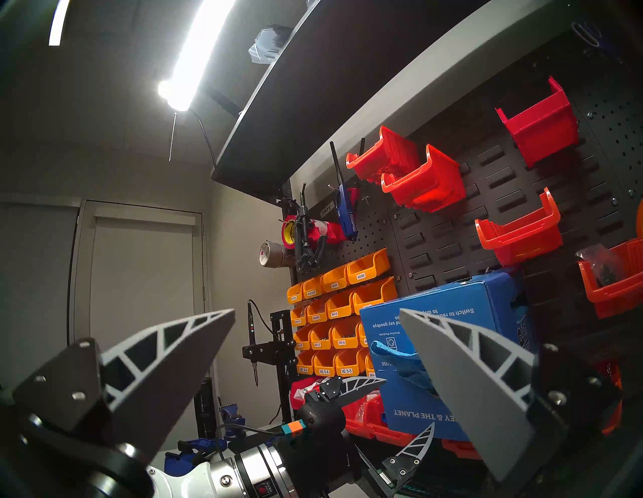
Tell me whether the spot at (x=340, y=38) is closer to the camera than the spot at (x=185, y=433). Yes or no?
Yes
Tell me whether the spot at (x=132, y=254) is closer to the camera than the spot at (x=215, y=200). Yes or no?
Yes
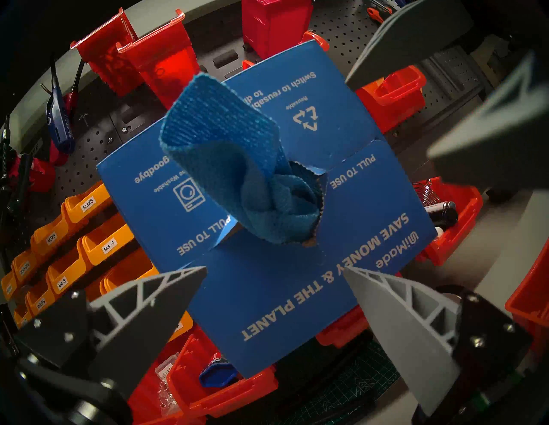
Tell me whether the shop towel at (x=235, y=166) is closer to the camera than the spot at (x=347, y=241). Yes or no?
Yes
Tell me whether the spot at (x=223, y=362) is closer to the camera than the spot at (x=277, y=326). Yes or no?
No
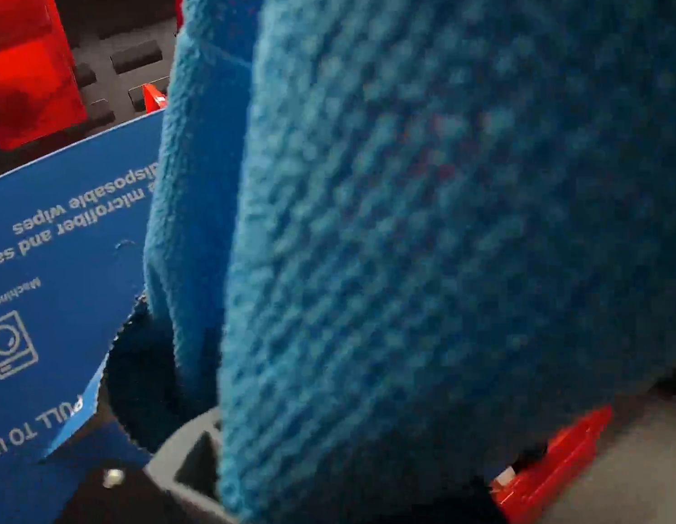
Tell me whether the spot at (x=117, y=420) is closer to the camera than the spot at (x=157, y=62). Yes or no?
Yes
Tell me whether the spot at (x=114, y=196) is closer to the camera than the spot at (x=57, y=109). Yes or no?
Yes
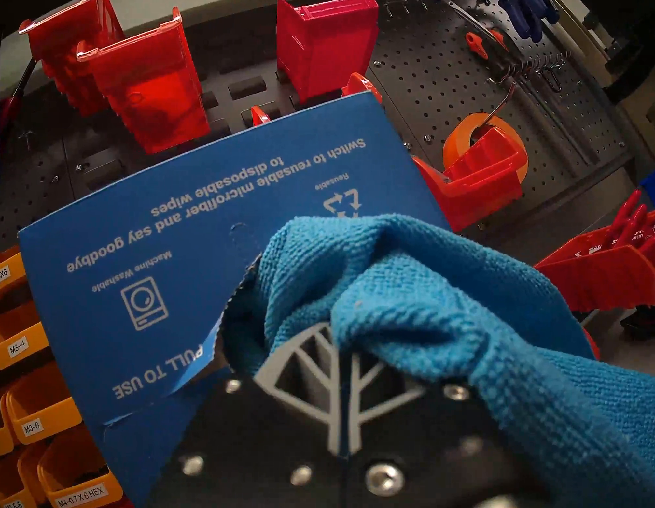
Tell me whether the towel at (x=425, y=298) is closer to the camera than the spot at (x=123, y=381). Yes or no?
Yes
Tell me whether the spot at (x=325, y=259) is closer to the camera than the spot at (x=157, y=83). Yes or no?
Yes
